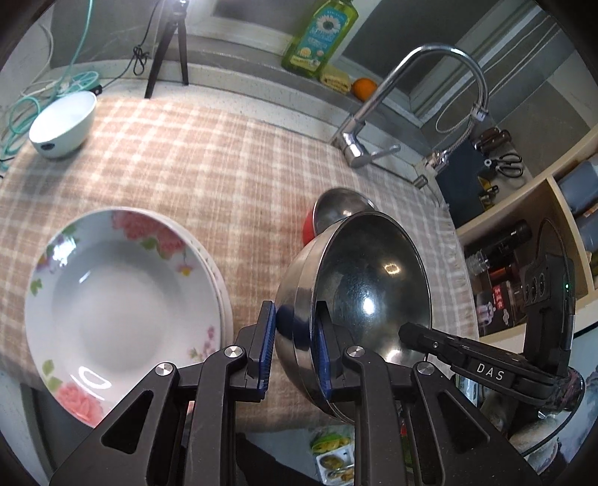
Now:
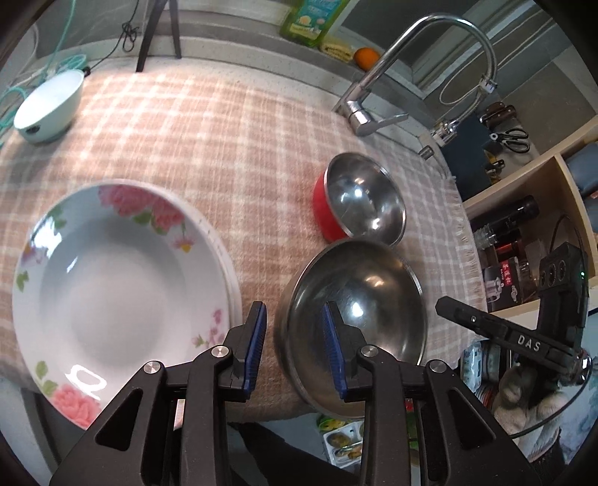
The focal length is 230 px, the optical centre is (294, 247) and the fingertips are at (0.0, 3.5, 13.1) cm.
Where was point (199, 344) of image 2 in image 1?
[193, 355]
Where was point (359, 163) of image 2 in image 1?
[349, 196]
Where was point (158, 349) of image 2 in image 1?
[158, 357]
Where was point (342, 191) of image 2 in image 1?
[331, 223]
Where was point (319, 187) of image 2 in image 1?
[309, 219]
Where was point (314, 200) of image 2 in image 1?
[304, 232]
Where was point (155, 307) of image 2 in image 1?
[156, 321]
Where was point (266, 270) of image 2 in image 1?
[257, 295]
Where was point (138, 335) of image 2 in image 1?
[141, 345]
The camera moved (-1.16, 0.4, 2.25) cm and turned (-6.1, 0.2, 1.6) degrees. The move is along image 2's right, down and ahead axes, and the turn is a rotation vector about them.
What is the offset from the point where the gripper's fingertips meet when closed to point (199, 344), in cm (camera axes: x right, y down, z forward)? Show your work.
Same point in image 1: (193, 355)
Lens distortion: too large to triangulate
Estimated depth ≈ 12.7 cm
Right of the camera ≈ -6.1 cm
Down from the camera ≈ 6.1 cm
Offset = (right, down, depth) − fingertips = (-6.1, 6.1, 12.7) − (0.0, 3.5, 13.1) = (-6.1, 2.6, -0.4) cm
Would the fingertips close on that exact spot? no
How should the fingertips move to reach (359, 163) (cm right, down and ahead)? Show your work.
Same point in image 1: (349, 196)
Lens distortion: too large to triangulate
Estimated depth ≈ 24.4 cm
Right of the camera ≈ 7.5 cm
Down from the camera ≈ -9.7 cm
Offset = (right, down, depth) − fingertips = (7.5, -9.7, 24.4) − (0.0, 3.5, 13.1) = (7.5, -13.2, 11.3) cm
Would the fingertips close on that exact spot? no
